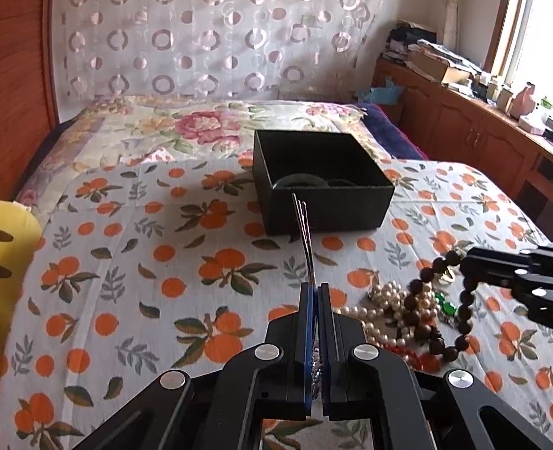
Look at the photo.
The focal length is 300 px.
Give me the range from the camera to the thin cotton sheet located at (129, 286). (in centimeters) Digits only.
23.6
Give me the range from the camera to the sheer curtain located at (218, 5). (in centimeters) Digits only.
158.2
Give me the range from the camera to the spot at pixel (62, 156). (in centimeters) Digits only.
74.9
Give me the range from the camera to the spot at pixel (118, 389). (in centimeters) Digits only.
16.8
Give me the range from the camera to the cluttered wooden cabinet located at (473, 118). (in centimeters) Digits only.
129.6
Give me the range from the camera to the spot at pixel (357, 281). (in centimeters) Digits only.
26.4
